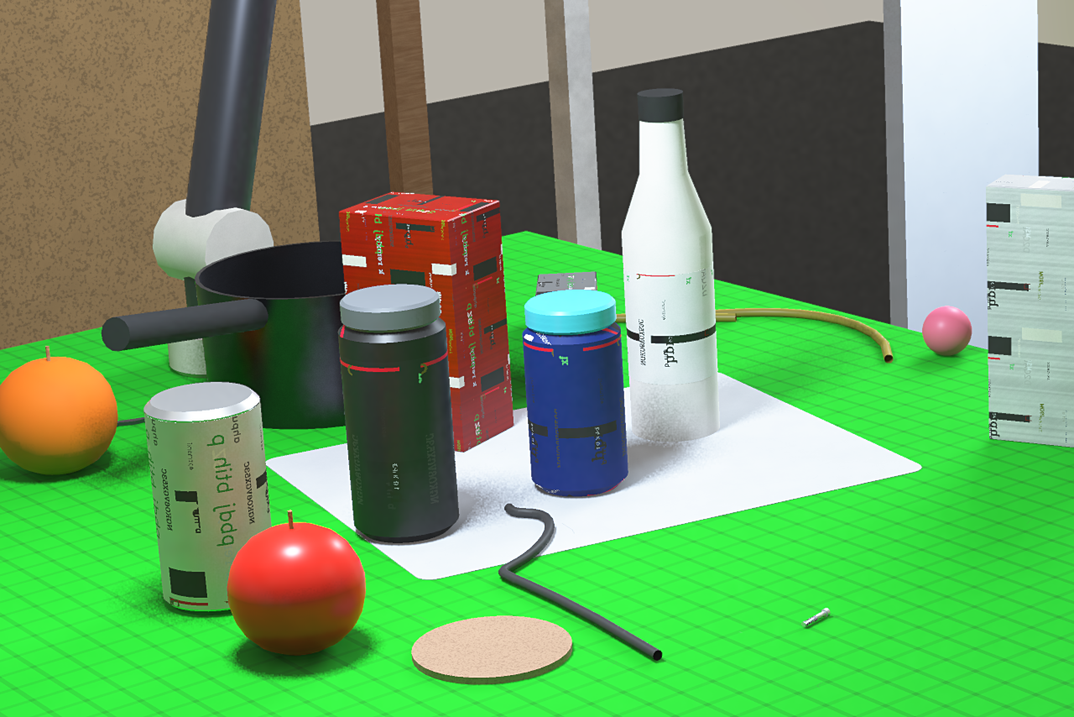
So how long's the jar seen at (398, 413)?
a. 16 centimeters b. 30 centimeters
a
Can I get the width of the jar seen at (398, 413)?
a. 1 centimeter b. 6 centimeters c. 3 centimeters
b
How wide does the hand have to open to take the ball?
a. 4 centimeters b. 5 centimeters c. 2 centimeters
a
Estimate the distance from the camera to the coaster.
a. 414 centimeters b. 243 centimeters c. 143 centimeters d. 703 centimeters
c
